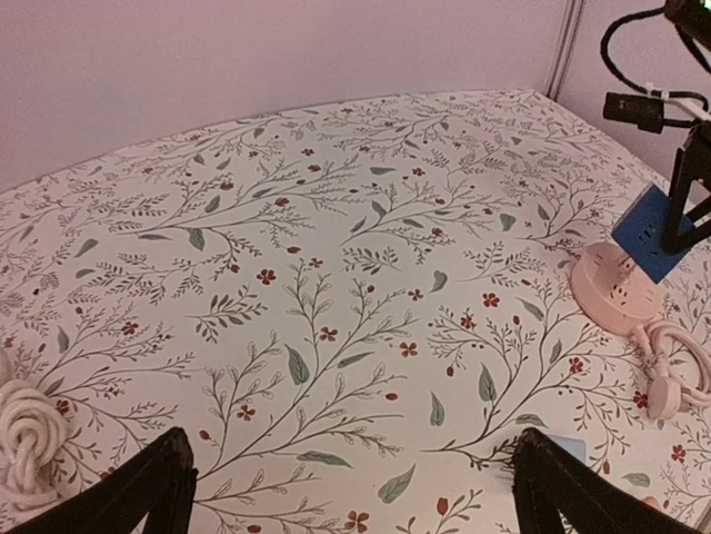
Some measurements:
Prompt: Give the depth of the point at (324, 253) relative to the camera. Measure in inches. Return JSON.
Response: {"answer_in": 13.7}

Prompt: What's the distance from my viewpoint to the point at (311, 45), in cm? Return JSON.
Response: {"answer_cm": 50.5}

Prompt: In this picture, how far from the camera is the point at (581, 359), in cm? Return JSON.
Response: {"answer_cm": 27.7}

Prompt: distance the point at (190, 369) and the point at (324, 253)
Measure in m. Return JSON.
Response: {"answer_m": 0.159}

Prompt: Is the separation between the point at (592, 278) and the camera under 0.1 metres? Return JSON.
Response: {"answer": false}

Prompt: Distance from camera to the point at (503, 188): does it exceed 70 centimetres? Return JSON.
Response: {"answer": false}

